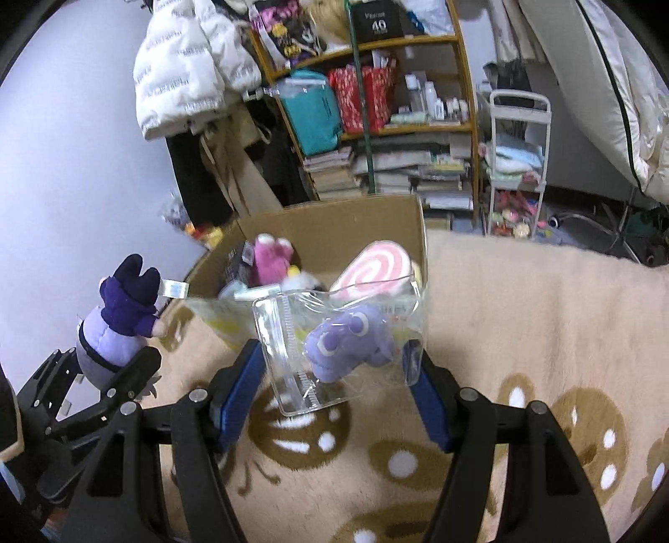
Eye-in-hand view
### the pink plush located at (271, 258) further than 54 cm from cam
no

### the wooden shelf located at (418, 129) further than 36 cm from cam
yes

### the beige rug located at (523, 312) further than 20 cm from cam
yes

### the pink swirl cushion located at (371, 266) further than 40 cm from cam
no

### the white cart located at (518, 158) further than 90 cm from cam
no

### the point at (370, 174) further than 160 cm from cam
no

